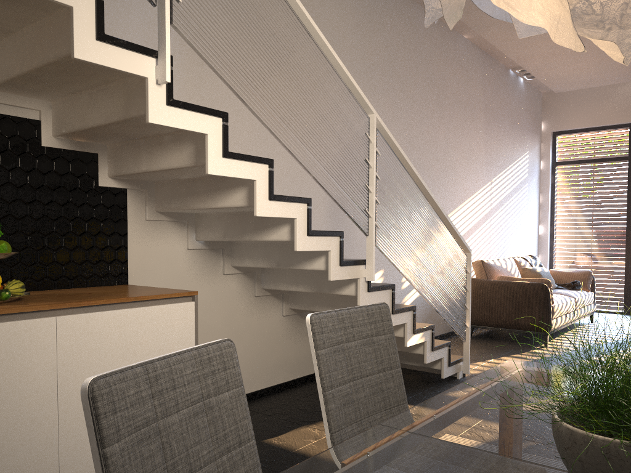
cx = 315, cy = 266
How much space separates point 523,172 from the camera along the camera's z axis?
27.2 feet

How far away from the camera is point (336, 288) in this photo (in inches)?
136

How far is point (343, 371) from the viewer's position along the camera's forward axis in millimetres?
1709

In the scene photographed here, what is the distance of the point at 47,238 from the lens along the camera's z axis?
268cm

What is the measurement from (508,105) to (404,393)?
684 cm

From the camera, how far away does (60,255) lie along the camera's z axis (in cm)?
274

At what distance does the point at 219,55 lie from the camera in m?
2.30

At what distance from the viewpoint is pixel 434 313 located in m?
6.09

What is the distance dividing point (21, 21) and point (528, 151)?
7778 mm

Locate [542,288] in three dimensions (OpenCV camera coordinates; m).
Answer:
(2.41, 0.23, 5.80)

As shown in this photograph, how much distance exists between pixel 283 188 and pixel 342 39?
1.50 metres

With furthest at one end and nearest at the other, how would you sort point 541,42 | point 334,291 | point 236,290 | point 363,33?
point 541,42 > point 363,33 > point 236,290 > point 334,291

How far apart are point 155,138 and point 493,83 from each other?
5855 millimetres

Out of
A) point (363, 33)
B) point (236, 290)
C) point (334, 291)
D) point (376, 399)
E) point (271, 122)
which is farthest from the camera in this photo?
point (363, 33)

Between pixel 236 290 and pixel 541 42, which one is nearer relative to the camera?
pixel 236 290

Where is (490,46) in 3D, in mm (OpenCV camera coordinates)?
(2173, -2738, 6786)

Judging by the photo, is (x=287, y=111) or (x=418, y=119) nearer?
(x=287, y=111)

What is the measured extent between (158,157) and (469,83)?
5.06m

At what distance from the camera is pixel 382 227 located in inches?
132

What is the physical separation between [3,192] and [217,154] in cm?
104

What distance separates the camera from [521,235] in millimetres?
8327

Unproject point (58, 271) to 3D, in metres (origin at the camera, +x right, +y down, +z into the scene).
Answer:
(-1.29, 0.03, 2.73)
